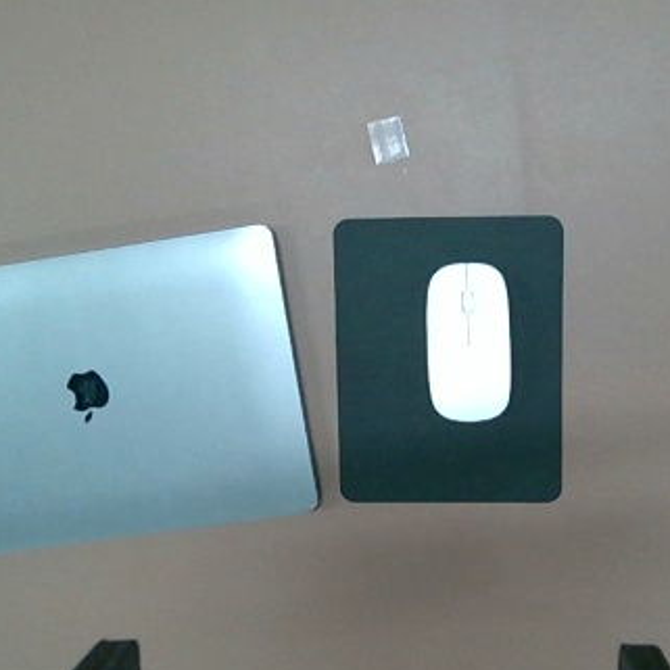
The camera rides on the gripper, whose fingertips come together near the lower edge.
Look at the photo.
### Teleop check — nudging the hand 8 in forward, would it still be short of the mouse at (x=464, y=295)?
yes

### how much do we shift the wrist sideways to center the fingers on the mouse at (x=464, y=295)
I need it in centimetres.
right by 3.2

